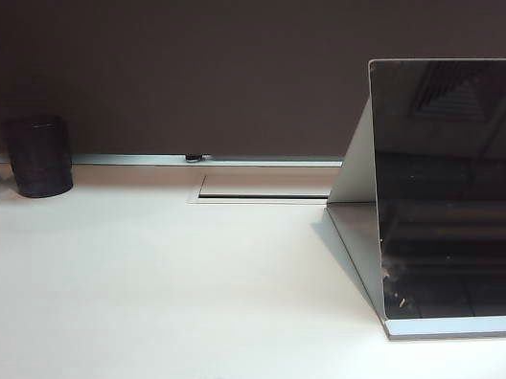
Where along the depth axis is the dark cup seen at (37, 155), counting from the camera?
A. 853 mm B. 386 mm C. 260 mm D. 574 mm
D
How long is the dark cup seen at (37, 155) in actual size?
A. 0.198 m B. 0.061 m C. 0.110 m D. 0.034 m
C
